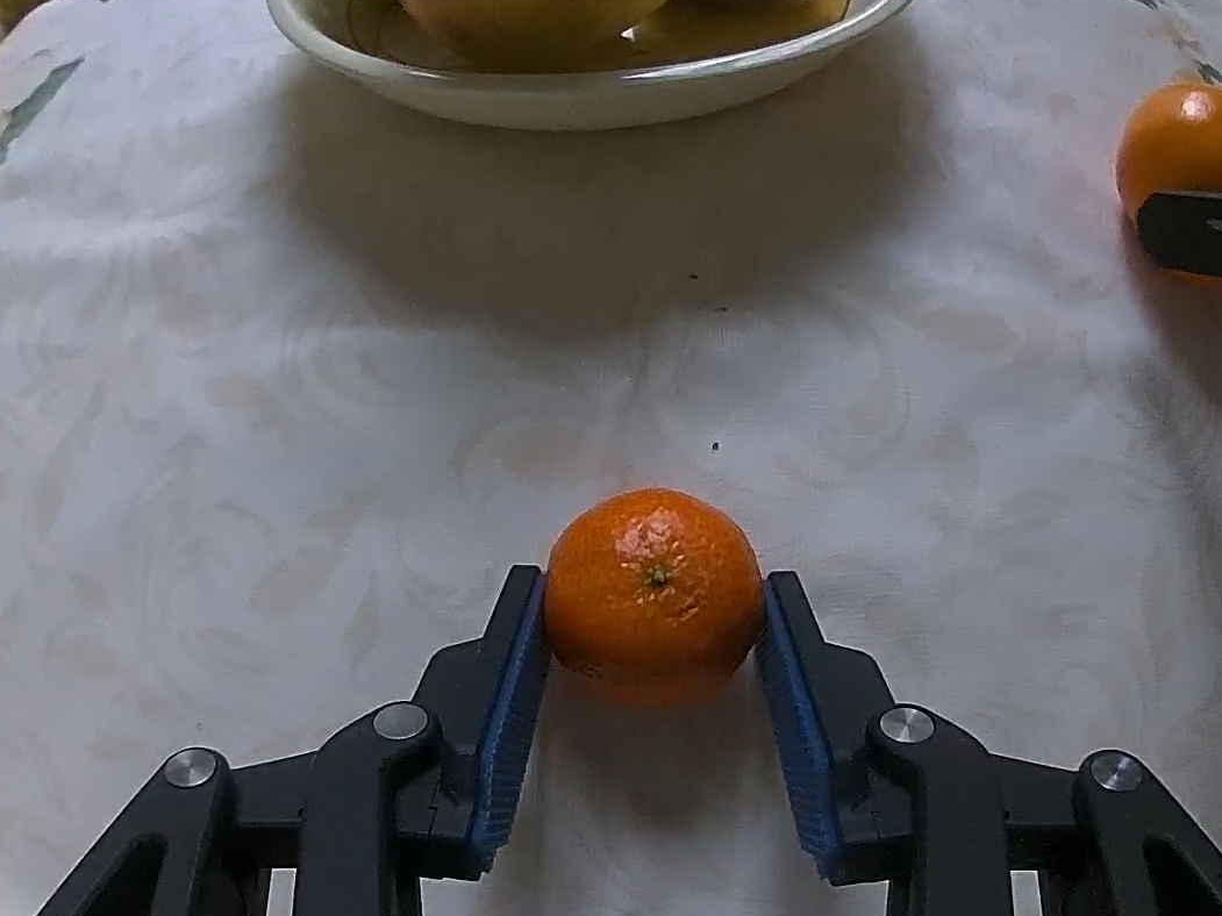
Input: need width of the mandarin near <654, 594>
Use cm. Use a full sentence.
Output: The mandarin near <654, 594> is roughly 3.3 cm across.
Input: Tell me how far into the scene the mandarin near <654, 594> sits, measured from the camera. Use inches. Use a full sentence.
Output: The distance from the camera to the mandarin near <654, 594> is 4.0 in.
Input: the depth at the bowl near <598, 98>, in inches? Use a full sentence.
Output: From where the picture was taken, the bowl near <598, 98> is about 5.4 in away.
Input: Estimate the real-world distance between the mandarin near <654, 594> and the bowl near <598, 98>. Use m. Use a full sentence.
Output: As the crow flies, the mandarin near <654, 594> to the bowl near <598, 98> is 0.099 m.
